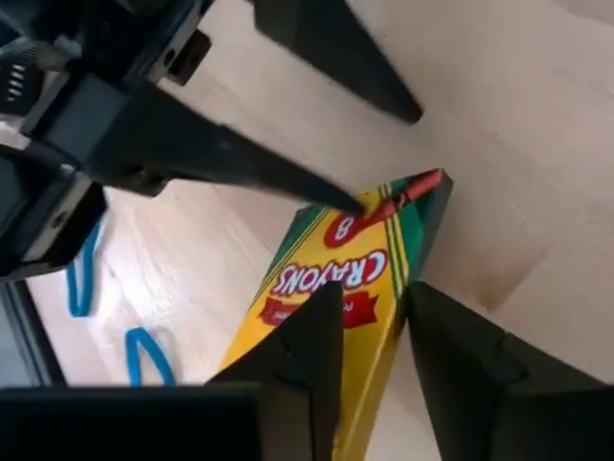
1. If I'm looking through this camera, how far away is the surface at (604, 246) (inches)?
Roughly 4.6 in.
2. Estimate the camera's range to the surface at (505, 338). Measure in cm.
Roughly 7.0 cm.
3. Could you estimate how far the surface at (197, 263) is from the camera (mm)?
Roughly 230 mm.
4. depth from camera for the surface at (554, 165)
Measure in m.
Roughly 0.128 m.
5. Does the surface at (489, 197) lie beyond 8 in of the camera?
No.
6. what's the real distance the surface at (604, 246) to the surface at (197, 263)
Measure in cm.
Roughly 18.6 cm.
